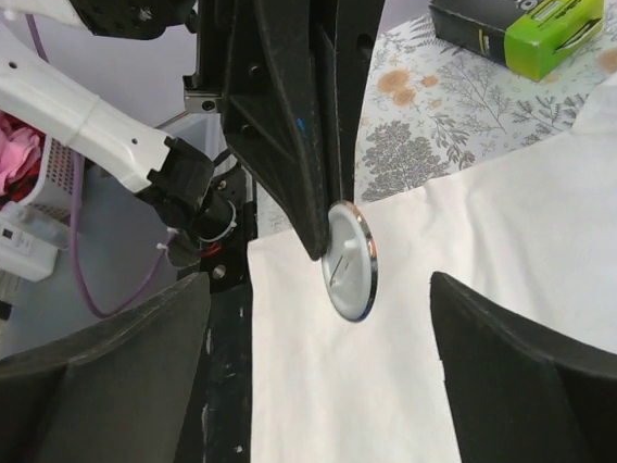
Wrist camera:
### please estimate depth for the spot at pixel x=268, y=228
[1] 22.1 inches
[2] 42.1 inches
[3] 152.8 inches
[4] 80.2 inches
1

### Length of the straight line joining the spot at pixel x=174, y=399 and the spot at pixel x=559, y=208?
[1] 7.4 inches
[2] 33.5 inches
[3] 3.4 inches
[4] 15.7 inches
4

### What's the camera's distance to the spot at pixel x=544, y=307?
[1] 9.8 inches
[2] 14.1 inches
2

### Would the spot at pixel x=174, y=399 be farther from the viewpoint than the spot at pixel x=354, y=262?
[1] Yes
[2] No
2

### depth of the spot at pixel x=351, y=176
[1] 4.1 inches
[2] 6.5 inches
2

